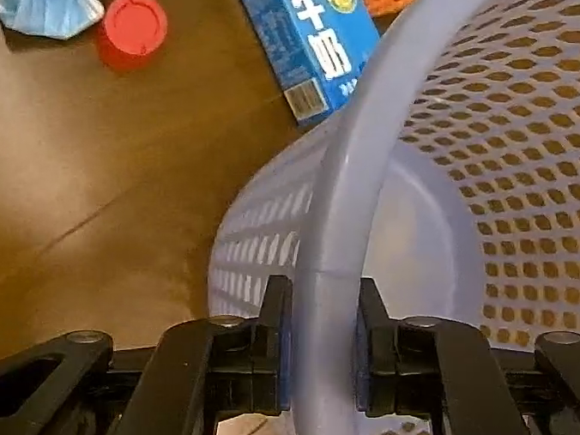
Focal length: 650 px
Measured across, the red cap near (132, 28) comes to 4 centimeters.
